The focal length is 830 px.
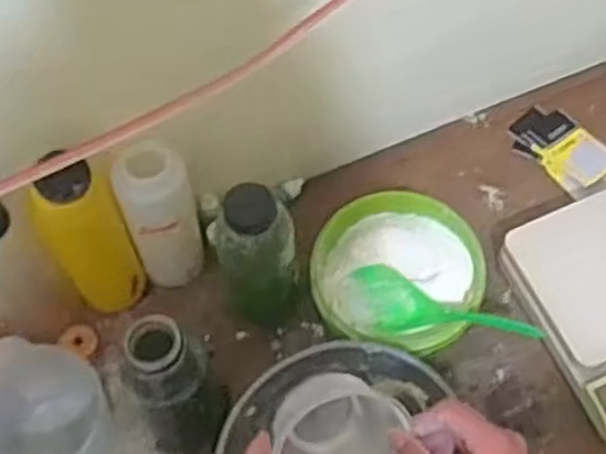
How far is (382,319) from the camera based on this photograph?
2.496 ft

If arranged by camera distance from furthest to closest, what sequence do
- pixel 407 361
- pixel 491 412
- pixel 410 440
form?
pixel 491 412 > pixel 407 361 > pixel 410 440

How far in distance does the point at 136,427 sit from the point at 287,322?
6.34 inches

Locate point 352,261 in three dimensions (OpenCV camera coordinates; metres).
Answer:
(0.048, 0.032, 0.781)

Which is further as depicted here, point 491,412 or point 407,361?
point 491,412

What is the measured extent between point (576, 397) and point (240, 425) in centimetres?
31.5

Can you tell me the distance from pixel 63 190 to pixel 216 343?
22.6 centimetres

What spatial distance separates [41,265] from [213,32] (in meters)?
0.26

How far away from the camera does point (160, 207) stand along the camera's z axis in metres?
0.72

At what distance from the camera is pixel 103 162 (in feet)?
2.23

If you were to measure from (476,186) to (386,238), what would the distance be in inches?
5.41

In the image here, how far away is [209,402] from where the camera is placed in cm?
76.2

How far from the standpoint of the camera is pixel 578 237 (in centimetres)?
78.3

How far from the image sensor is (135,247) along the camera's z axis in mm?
764

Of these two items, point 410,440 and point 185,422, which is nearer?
point 410,440

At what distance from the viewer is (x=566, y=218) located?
79.1 centimetres

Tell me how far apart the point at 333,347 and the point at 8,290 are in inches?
10.86

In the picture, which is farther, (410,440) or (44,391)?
(44,391)

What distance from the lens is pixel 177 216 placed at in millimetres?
730

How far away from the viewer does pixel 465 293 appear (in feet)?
2.50

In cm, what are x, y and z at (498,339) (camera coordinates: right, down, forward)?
(18.9, 10.9, 79.1)

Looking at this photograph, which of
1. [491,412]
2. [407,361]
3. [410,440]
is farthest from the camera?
[491,412]

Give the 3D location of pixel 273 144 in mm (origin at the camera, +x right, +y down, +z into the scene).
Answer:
(-27, -82, 827)
